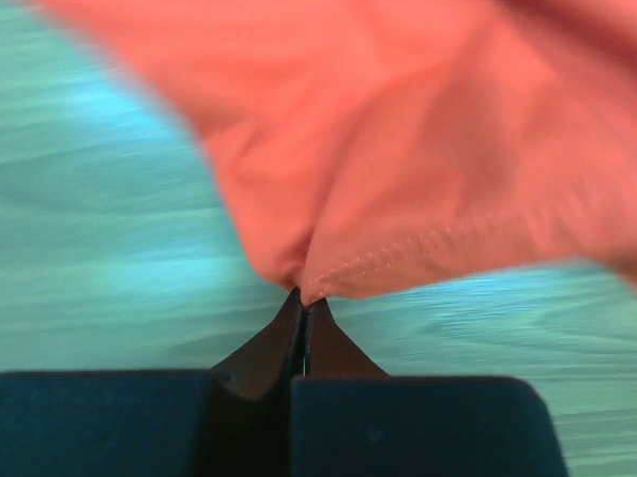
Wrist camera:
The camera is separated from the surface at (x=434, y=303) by 16.2 cm.
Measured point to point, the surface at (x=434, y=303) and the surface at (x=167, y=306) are 10.3 cm apart.
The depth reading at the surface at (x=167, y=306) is 16.0 cm.
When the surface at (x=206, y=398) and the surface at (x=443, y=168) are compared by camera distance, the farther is the surface at (x=443, y=168).
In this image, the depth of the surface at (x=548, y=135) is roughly 15.0 cm.
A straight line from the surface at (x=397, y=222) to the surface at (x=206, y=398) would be 12.6 cm long.
